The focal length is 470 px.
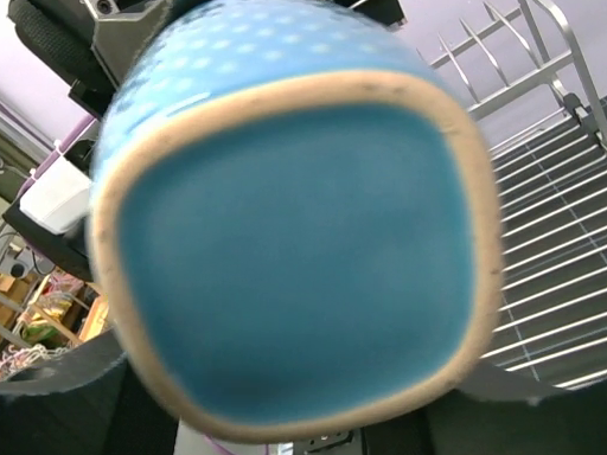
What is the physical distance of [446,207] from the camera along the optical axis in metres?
0.07

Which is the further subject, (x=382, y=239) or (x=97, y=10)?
(x=97, y=10)

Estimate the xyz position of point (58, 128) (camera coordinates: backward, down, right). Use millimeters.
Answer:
(-766, -168, -416)

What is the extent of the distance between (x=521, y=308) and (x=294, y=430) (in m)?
0.52

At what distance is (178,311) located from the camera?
0.07 metres

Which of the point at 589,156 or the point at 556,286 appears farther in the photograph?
the point at 589,156

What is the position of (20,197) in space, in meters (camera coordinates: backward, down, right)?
(-0.449, -0.030, -0.284)

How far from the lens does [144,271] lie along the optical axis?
63mm

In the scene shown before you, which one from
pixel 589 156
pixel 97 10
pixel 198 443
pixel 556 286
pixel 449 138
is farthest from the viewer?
pixel 198 443

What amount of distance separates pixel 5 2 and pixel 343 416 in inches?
31.57

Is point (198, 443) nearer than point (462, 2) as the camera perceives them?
No

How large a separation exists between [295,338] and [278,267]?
0.038 ft

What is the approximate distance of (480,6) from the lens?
63.1 centimetres

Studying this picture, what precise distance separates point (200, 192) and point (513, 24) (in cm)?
71.3

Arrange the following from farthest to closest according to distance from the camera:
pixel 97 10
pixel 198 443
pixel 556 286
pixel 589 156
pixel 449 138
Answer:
pixel 198 443
pixel 589 156
pixel 556 286
pixel 97 10
pixel 449 138

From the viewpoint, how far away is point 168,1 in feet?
0.41

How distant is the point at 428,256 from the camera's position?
0.222 ft

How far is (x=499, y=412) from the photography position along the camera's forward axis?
90 millimetres

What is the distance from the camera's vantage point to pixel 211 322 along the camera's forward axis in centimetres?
6.6

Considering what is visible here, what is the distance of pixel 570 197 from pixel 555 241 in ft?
0.22

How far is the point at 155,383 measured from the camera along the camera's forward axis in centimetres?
6.7

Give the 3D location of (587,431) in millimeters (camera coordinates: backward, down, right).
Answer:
(-67, 29, 40)
